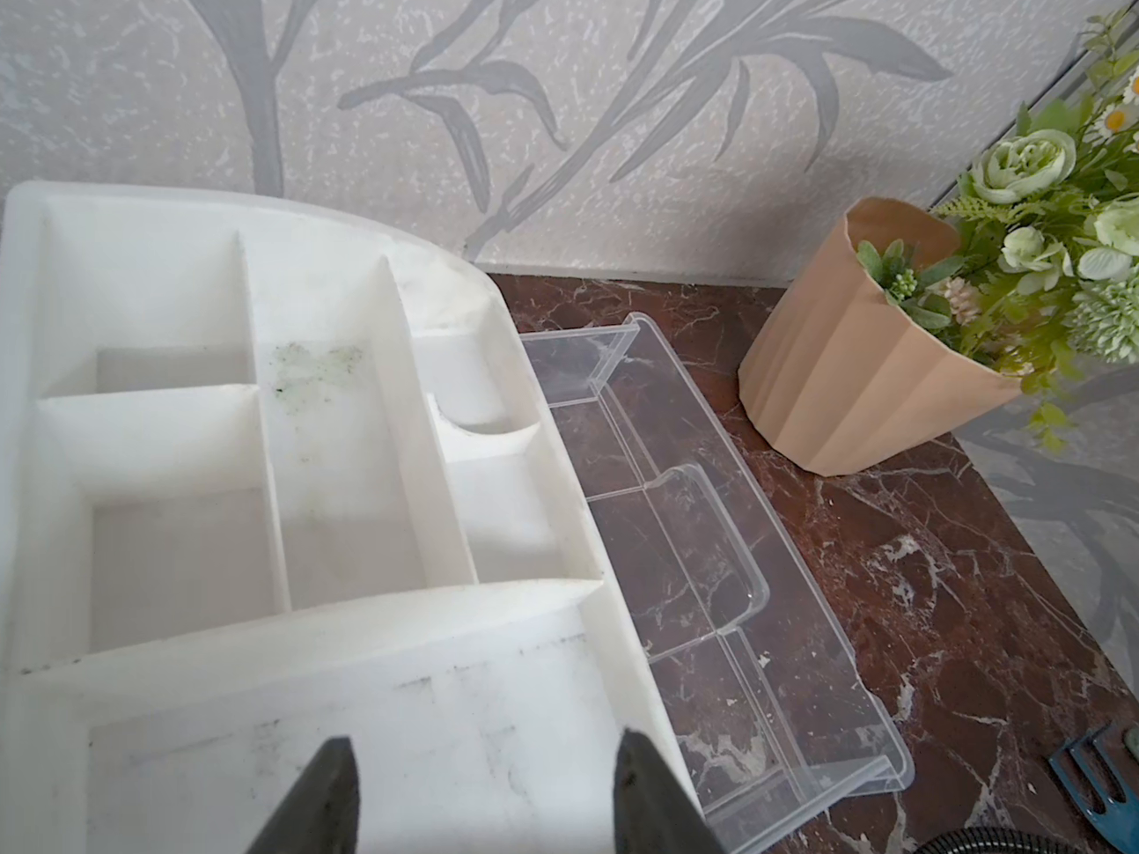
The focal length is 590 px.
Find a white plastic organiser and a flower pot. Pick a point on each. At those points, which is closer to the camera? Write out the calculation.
White plastic organiser: at (415, 606), depth ~ 16.1 cm
Flower pot: at (855, 386), depth ~ 49.8 cm
Depths: 16.1 < 49.8
Closer: white plastic organiser
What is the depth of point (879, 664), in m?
0.502
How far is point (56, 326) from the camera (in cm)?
16.8
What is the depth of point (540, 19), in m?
0.472
